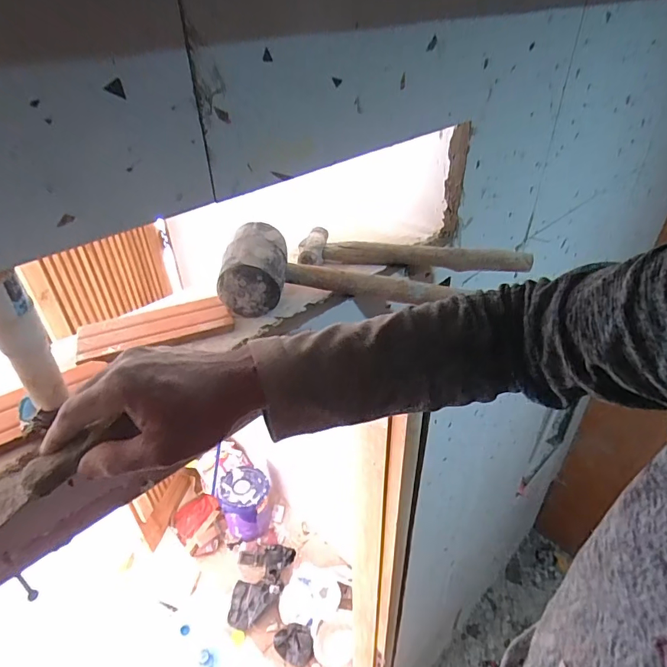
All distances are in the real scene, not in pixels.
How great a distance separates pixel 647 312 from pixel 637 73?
0.871m

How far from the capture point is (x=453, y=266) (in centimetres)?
56.3

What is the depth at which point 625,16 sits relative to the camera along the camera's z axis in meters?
0.750

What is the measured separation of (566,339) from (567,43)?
21.19 inches

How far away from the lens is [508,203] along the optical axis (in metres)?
0.706

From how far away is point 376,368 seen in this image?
13.54 inches

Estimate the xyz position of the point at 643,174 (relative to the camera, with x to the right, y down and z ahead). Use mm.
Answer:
(816, -418, 1195)

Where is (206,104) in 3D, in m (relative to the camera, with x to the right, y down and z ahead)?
(-0.085, -0.154, 0.305)

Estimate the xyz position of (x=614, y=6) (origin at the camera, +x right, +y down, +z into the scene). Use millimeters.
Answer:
(434, -505, 701)

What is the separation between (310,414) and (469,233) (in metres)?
0.431

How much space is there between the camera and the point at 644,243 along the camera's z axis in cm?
149.8

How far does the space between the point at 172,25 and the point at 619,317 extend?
32.4 centimetres

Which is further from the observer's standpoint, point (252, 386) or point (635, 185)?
point (635, 185)

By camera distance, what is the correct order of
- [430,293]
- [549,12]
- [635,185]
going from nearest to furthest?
[430,293], [549,12], [635,185]

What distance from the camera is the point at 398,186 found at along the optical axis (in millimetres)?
599

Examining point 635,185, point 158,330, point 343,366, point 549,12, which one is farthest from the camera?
point 635,185

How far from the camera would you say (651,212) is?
1422 millimetres

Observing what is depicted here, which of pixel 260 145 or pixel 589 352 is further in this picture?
pixel 260 145

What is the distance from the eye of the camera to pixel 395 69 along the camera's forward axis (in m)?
0.415

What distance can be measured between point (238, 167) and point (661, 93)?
1164mm

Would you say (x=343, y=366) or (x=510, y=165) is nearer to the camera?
(x=343, y=366)

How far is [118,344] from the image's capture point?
43.6 centimetres

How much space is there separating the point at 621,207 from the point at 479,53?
3.093 feet
